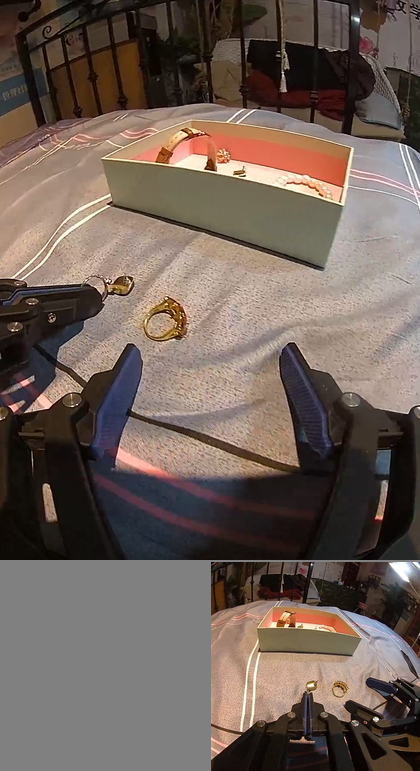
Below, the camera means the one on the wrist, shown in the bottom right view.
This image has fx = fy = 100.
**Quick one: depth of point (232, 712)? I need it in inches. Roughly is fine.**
Around 3 inches.

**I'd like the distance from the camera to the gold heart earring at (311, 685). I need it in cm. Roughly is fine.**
Around 14 centimeters.

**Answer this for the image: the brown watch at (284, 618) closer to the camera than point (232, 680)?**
Nope.

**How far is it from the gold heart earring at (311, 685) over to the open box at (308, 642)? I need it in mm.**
Around 77 millimeters.

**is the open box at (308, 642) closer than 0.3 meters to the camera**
Yep.

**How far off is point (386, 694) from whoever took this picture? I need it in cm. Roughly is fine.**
Around 14 centimeters.

